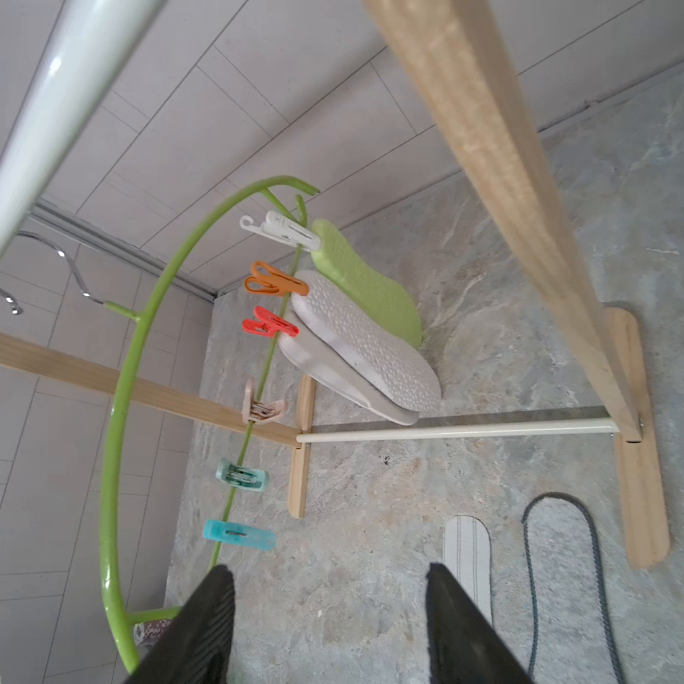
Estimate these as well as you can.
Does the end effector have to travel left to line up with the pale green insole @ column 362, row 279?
no
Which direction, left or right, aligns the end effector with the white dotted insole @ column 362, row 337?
right
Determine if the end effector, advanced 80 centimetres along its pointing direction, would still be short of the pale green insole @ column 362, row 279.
no
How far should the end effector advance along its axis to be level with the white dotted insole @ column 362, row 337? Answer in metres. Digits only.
0.309
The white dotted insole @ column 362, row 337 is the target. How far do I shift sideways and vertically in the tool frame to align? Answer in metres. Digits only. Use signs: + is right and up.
(0.039, -0.071)
